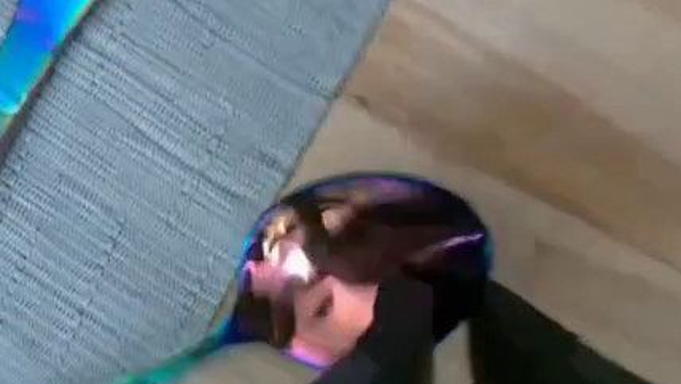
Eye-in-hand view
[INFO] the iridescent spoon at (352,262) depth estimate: 4 in
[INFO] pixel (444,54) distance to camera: 4 in
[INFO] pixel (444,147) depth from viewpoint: 4 in
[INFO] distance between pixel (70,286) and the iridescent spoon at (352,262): 3 in
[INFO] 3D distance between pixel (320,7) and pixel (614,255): 3 in
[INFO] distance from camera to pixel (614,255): 4 in
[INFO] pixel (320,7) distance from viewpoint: 5 in
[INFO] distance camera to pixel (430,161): 4 in
